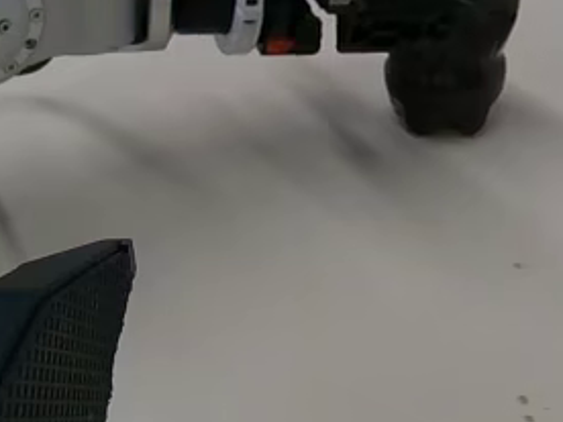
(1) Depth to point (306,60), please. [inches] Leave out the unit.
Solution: 18.5
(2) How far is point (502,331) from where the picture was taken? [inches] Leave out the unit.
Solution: 11.9
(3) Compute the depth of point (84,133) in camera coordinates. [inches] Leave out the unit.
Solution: 16.0
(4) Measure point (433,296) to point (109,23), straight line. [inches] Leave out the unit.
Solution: 6.8
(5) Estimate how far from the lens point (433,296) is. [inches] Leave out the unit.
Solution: 12.4
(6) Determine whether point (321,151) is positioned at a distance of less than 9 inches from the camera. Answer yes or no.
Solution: no
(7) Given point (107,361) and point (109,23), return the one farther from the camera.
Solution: point (109,23)
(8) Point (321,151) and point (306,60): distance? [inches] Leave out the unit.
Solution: 3.8
